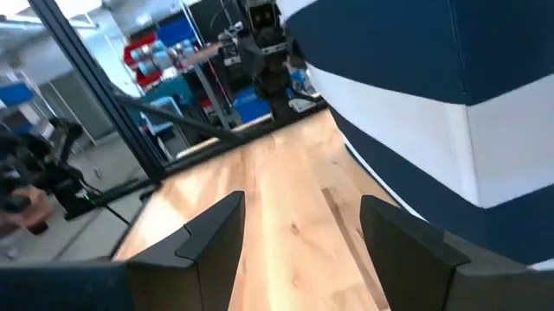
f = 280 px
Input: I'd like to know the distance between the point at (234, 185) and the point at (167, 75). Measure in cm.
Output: I'd say 230.9 cm.
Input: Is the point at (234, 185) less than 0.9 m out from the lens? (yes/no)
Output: yes
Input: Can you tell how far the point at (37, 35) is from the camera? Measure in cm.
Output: Roughly 422.8 cm from the viewpoint.
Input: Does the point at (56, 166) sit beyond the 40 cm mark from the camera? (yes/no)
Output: yes
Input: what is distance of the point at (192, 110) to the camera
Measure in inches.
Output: The depth is 103.4 in.
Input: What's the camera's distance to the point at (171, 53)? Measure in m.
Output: Estimated at 2.540 m.
